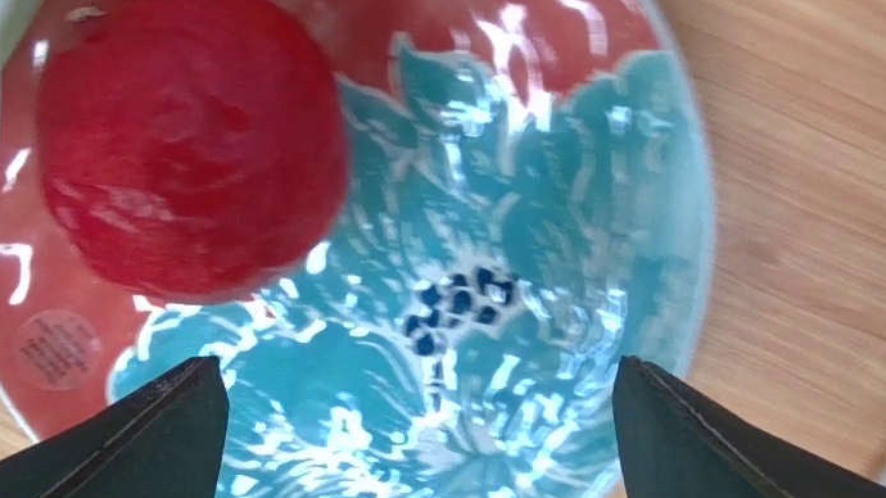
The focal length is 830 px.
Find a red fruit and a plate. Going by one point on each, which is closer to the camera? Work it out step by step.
Red fruit: at (193, 149), depth ≈ 16.8 cm
Plate: at (507, 268), depth ≈ 23.5 cm
Compare the depths: 16.8 < 23.5
Closer: red fruit
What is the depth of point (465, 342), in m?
0.242
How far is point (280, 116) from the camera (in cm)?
17.6
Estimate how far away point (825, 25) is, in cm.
21.7
